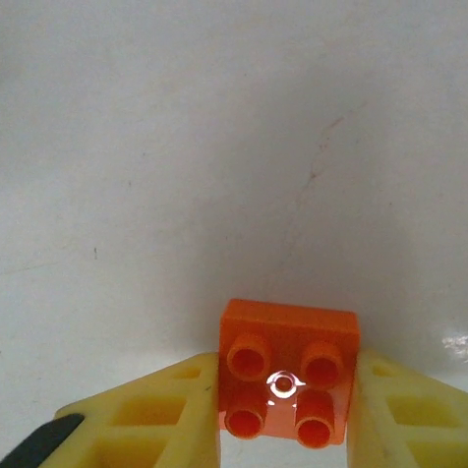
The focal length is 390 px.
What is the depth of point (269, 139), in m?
0.083
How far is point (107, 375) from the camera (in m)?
0.104
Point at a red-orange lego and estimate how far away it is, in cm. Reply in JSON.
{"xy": [287, 358], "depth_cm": 8.8}
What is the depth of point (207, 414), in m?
0.067
